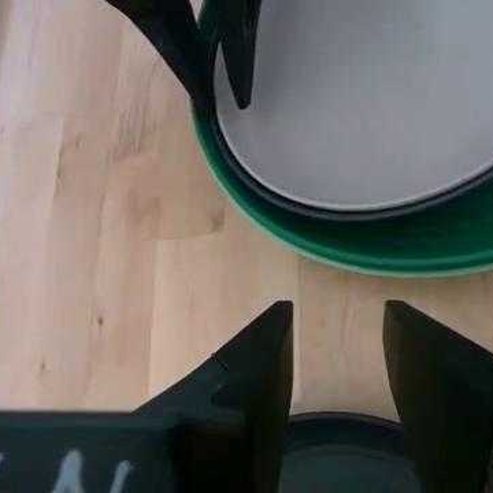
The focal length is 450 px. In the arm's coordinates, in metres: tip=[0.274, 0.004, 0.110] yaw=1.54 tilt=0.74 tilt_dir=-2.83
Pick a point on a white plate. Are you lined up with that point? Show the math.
White plate: pixel (408, 88)
Spot straight below the gripper: (391, 367)
Gap right in the picture ~ 0.022 m
Gap up in the picture ~ 0.127 m
Picture right, in the arm's axes = (cos(yaw), sin(yaw)) = (cos(1.54), sin(1.54)) = (0.031, 1.000)
Picture up, in the arm's axes = (-sin(yaw), cos(yaw)) = (-1.000, 0.031)
Move = gap right * picture right + gap up * picture up = 0.022 * (0.031, 1.000) + 0.127 * (-1.000, 0.031) = (-0.126, 0.026) m
Goal = tip + move = (0.274, 0.004) + (-0.126, 0.026) = (0.148, 0.030) m
Distance to move = sqrt((-0.126)**2 + 0.026**2) = 0.129 m
Lined up (within 0.02 m)? 0.129 >= 0.02, so no
